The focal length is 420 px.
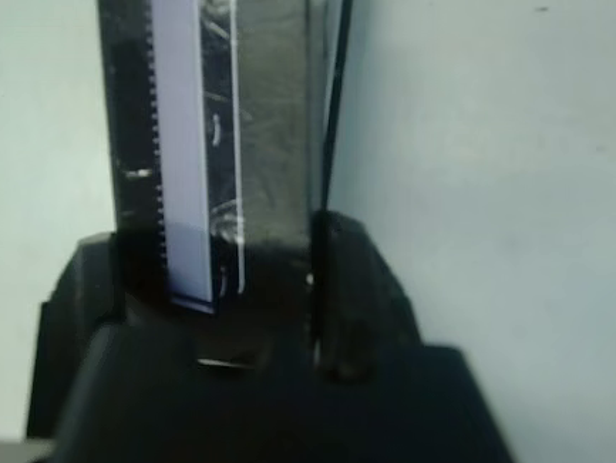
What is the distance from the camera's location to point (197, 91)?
0.310ft

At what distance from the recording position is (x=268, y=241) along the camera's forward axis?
98 mm

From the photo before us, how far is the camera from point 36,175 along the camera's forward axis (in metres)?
0.141

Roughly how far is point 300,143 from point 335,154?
0.157 feet

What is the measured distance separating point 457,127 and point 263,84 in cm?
7.6

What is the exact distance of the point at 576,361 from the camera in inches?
5.24

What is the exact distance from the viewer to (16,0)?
0.151 metres

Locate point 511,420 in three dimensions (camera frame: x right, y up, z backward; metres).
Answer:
(0.061, -0.057, -0.131)

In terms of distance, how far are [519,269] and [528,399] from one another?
3.9 cm

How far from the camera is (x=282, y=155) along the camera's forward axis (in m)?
0.095

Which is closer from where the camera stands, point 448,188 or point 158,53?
point 158,53

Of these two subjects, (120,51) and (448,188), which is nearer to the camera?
(120,51)

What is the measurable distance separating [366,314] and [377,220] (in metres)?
0.064

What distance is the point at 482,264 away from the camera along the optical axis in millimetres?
137

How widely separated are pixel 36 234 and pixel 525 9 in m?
0.182

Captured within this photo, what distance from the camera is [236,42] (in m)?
0.092

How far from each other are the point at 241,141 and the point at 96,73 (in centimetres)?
8.9

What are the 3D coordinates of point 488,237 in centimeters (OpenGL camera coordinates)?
(5.6, -0.2, -13.8)

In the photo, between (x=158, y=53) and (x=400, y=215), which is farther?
(x=400, y=215)

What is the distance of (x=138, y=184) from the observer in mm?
99

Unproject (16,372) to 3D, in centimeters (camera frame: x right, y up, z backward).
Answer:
(-10.0, -4.8, -13.1)
